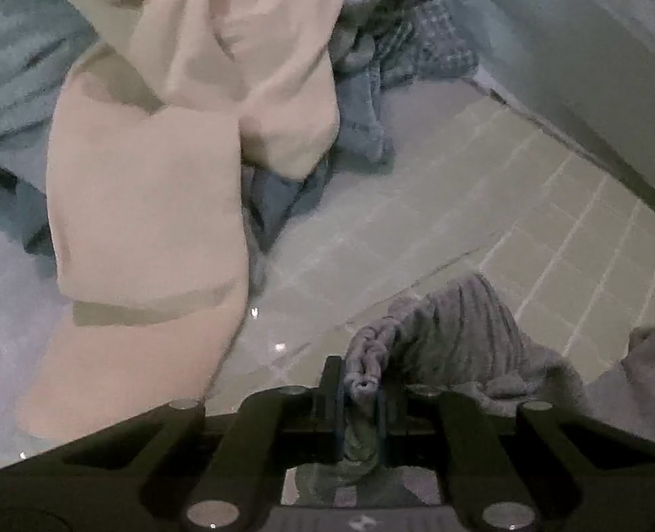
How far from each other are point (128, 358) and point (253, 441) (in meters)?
0.180

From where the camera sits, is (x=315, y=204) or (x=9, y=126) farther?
(x=315, y=204)

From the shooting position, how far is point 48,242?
0.818 feet

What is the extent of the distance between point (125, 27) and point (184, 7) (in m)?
0.033

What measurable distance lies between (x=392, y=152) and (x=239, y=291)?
155 mm

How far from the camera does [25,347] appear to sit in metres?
0.236

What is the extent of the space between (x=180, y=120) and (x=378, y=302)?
14.9 centimetres

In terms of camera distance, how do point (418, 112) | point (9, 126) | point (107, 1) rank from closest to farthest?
point (107, 1) → point (9, 126) → point (418, 112)

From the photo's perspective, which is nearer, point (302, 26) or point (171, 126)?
point (171, 126)

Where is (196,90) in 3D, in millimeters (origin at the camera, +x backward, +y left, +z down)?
(-259, 73, -95)

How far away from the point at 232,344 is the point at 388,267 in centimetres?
10.5

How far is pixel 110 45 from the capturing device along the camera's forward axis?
0.765ft

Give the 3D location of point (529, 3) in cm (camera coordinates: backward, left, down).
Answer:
(-36.1, -16.8, -22.2)

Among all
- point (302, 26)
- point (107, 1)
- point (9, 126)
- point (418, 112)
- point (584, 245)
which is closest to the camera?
point (107, 1)

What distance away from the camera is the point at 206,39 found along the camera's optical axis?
25.1cm

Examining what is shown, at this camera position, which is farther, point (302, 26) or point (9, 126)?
point (302, 26)

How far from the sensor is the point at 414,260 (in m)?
0.309

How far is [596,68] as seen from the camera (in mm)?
347

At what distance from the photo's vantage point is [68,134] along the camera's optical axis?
0.784 feet

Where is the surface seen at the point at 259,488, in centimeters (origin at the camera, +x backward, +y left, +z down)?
(-6.8, 1.0, 3.2)

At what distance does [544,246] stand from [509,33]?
21.2cm

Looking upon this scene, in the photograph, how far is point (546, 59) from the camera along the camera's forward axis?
387mm

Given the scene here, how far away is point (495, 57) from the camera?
0.435 metres
